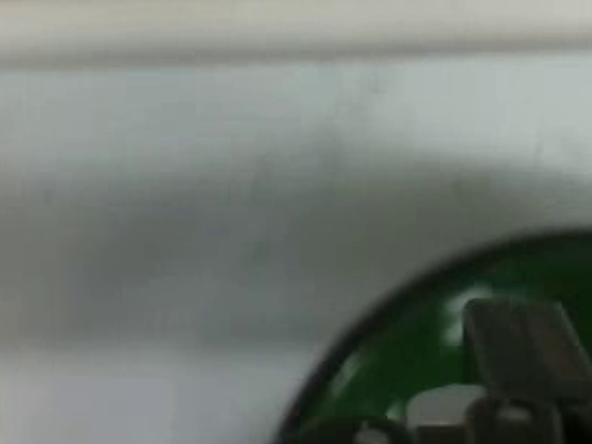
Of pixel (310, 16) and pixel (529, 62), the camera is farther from pixel (529, 62).
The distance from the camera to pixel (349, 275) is 358 mm.
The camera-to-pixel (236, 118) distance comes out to 368 mm.
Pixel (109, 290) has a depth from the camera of 363 mm.
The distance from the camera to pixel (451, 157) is 360 mm.
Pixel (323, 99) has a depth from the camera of 366 mm.
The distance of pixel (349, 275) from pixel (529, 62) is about 77 mm.
